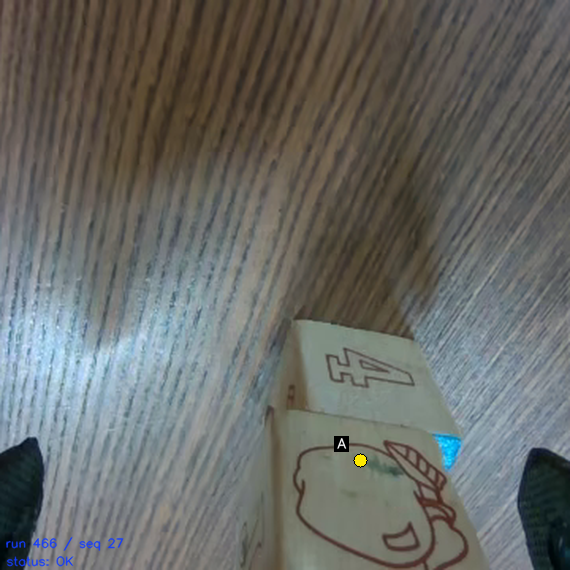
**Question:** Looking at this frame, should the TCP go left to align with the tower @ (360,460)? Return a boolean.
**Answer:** False

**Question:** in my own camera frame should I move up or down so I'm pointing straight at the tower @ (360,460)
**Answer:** up

